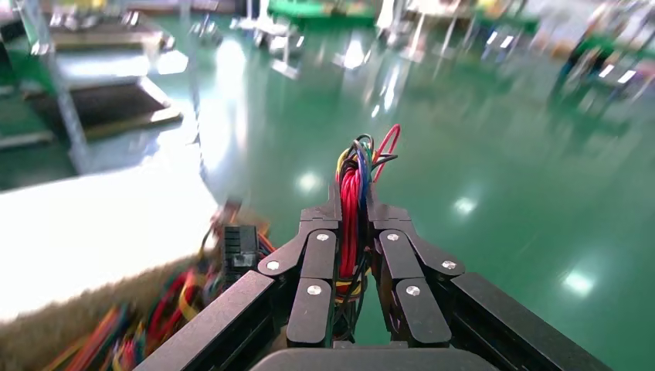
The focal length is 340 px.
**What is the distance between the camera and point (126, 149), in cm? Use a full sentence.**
In this image, the depth of point (126, 149) is roughly 149.8 centimeters.

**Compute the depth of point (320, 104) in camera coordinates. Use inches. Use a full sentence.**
Looking through the camera, point (320, 104) is about 114.9 inches away.

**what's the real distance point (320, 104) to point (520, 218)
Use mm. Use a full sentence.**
The distance of point (320, 104) from point (520, 218) is about 1784 millimeters.

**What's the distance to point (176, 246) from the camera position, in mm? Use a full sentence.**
The camera sees point (176, 246) at a depth of 398 millimeters.

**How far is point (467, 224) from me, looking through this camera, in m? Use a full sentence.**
In this image, the depth of point (467, 224) is roughly 1.856 meters.

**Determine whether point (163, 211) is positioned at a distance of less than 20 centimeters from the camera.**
no

